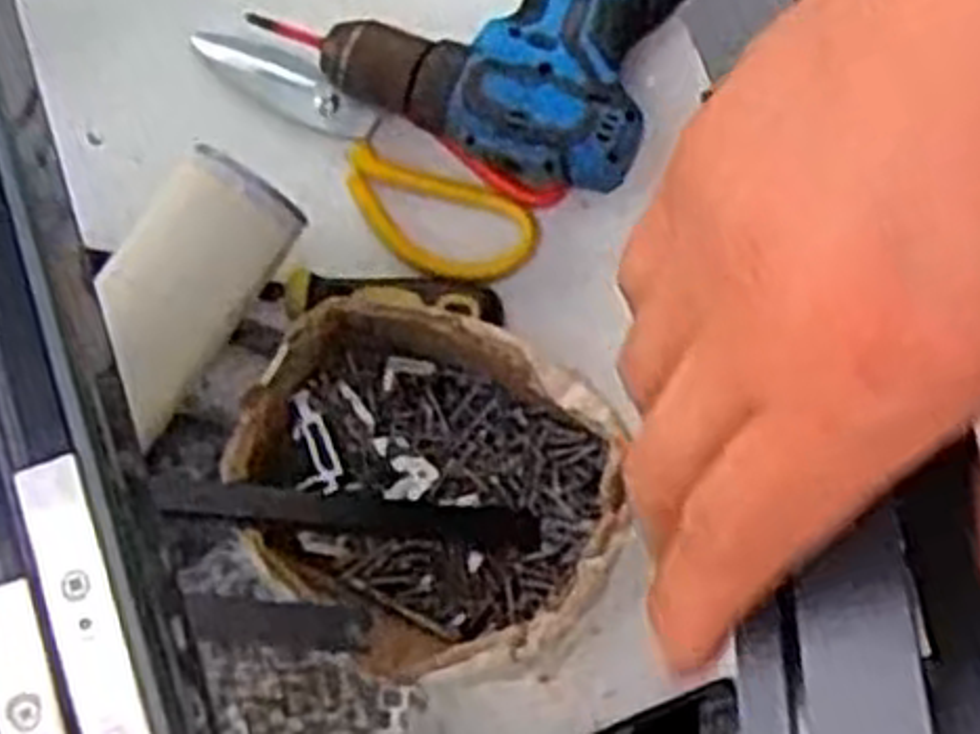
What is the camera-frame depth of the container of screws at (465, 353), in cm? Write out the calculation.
Opposite edges: (219, 472), (621, 472)
Physical size parallel to the image plane ~ 18.3 cm
Size in the image = 621 - 219 = 402 px
Focal length ~ 1430 px
Distance from the camera = focal length * physical size / size in the image = 1430 * 18.3 / 402 = 65.1 cm
